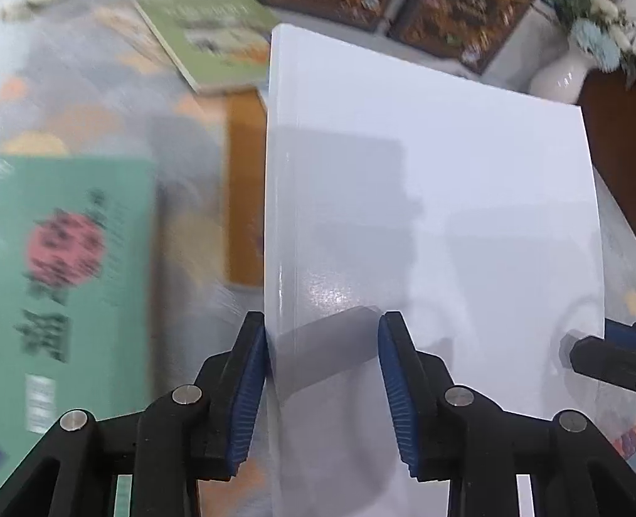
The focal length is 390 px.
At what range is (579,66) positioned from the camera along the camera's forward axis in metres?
0.520

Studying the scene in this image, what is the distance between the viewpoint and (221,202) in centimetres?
24.6

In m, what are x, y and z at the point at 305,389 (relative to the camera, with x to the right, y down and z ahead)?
(-0.004, 0.043, 0.121)

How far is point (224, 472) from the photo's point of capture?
6.8 centimetres

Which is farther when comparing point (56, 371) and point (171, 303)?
point (171, 303)

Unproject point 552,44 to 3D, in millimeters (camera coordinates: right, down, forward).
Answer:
(481, -422, 585)

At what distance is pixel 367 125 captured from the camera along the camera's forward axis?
13.5 centimetres

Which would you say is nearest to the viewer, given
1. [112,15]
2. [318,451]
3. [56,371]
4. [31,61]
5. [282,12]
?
[318,451]

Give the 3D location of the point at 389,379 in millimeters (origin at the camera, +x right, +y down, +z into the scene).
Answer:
(20, 35, 106)

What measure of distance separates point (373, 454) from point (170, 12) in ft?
1.490

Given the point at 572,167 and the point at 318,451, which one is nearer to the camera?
the point at 318,451

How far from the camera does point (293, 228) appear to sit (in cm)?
12.9

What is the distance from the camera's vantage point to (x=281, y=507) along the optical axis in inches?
4.43

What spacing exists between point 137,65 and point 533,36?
69.8 cm

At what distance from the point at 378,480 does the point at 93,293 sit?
0.154 m

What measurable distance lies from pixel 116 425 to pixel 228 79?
30.7 centimetres

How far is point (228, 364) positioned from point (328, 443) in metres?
0.051

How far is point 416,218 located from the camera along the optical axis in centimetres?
13.8

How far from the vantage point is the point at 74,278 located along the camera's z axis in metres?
0.167

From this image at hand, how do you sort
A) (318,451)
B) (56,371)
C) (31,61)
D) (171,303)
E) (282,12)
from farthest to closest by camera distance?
(282,12) > (31,61) > (171,303) > (56,371) > (318,451)

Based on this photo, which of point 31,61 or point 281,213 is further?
point 31,61

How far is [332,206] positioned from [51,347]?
145mm

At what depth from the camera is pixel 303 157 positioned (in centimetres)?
13.2
